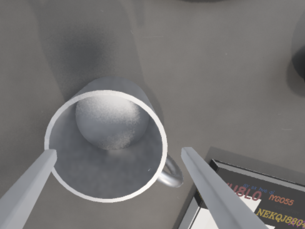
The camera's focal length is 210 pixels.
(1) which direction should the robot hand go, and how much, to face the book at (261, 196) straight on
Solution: right by 15.8 cm, down by 9.5 cm
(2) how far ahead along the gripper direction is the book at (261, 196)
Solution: 6.9 cm
